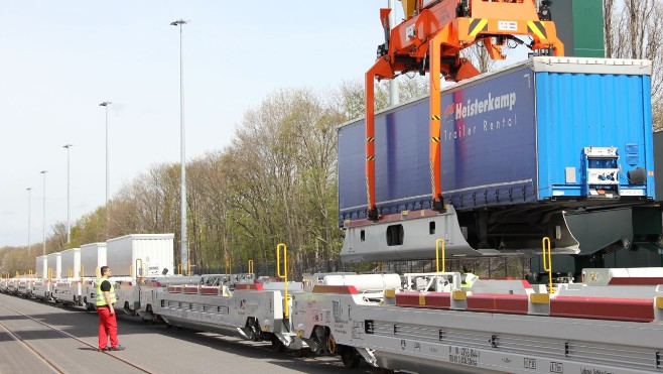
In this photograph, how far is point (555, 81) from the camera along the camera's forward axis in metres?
13.1

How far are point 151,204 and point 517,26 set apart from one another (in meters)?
66.7

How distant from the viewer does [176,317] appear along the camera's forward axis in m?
22.1

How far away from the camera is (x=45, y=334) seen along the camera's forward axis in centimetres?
2311

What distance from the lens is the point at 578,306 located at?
8.22m

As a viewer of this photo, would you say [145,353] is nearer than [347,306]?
No

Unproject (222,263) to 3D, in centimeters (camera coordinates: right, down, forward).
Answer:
(-832, 583, 6825)

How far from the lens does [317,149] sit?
50.7m

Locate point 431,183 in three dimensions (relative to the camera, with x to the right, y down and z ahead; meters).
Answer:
(1.71, -0.05, 15.27)

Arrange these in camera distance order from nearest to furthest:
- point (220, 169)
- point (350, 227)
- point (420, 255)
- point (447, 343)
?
point (447, 343)
point (420, 255)
point (350, 227)
point (220, 169)

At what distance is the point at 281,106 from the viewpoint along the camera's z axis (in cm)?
5278

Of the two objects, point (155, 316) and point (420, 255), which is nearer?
point (420, 255)

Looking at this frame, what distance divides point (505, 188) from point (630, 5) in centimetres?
2833

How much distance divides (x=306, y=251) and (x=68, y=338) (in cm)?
3200

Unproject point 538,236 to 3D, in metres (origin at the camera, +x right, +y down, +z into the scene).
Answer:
(3.59, 0.86, 15.54)

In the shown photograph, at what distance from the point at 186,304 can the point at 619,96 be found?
38.8 ft

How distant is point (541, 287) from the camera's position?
10875mm

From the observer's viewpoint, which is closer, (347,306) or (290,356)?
(347,306)

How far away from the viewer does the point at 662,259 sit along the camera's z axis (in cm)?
2034

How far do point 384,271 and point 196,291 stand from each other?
542cm

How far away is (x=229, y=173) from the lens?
191ft

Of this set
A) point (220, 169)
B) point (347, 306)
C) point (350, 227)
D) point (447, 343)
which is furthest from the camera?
point (220, 169)

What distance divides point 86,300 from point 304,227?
67.1ft
